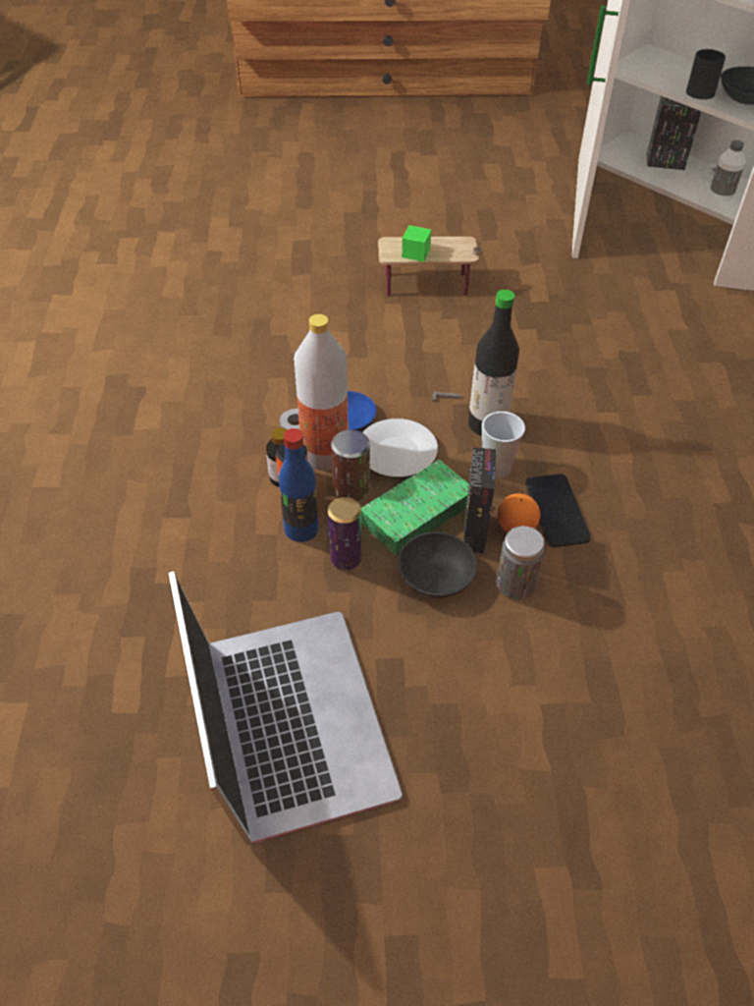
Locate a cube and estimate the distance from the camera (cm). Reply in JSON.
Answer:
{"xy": [416, 244], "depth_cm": 193.1}

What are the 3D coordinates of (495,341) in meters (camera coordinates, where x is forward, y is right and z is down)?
(1.597, 0.205, -0.280)

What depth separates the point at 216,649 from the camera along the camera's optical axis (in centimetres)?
143.2

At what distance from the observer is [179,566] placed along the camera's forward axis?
155.1 centimetres

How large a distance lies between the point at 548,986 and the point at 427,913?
169 millimetres

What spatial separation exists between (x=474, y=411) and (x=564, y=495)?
0.761 ft

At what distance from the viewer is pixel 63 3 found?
3042 millimetres

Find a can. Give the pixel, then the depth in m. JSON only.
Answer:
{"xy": [350, 465], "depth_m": 1.569}

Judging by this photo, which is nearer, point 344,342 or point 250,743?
point 250,743

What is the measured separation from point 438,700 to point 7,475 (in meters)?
0.89

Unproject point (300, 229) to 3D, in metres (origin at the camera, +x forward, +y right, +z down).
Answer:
(2.201, -0.182, -0.652)

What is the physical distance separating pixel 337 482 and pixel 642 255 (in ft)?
3.33

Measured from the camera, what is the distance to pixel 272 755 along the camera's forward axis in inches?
51.89

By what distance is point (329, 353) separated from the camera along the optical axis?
150.9 cm

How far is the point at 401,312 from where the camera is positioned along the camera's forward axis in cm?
199.7

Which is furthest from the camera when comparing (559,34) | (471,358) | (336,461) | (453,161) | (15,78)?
(559,34)

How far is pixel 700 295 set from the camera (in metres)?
2.04

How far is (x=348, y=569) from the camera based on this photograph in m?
1.54

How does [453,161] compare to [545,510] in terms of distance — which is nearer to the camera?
[545,510]
